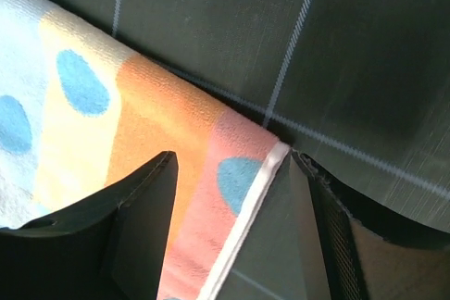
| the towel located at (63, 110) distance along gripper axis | 3.0 inches |
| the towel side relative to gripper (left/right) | left |
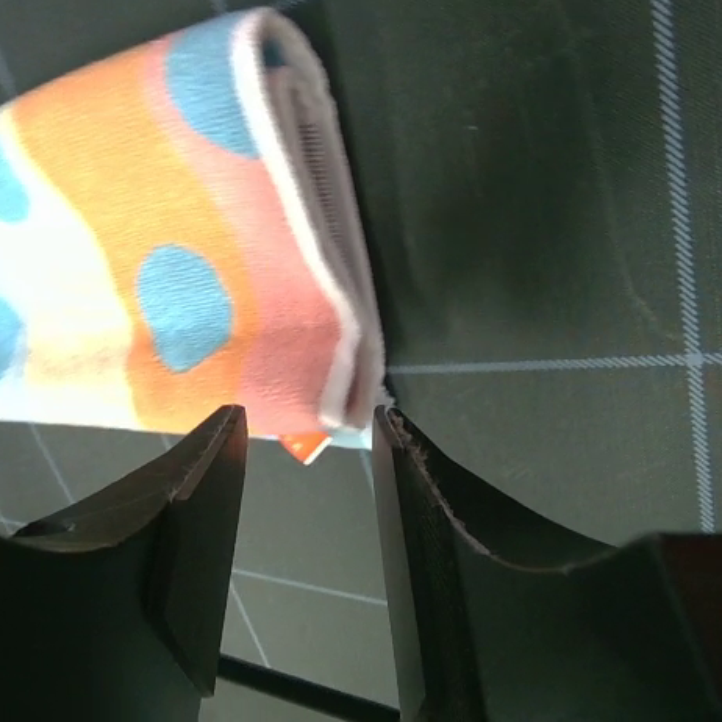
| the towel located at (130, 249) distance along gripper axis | 2.9 inches |
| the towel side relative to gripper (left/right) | left |
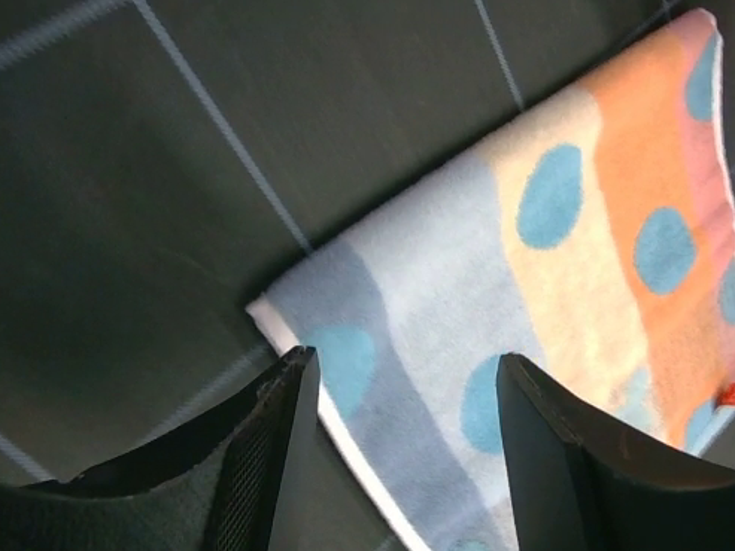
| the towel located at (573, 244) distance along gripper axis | 4.0 inches |
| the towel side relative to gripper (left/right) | right |
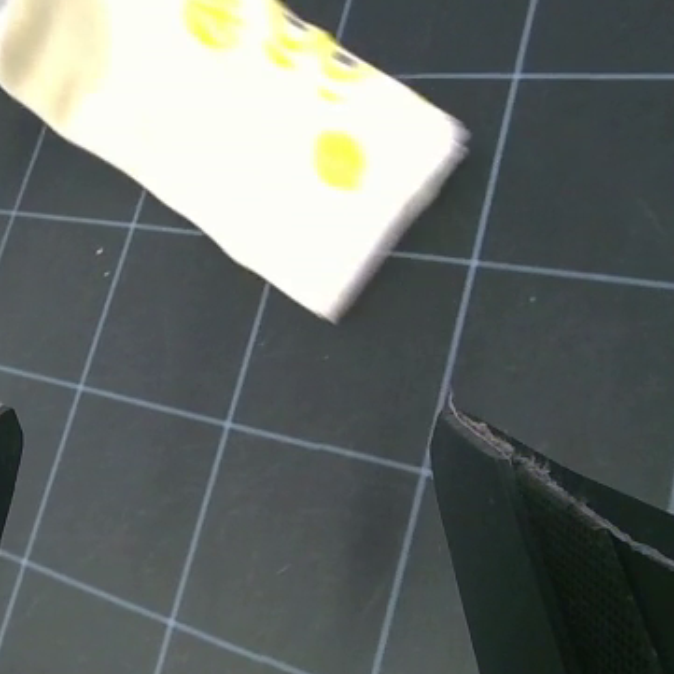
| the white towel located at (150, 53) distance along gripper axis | 11.1 inches |
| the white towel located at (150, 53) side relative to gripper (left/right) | left |
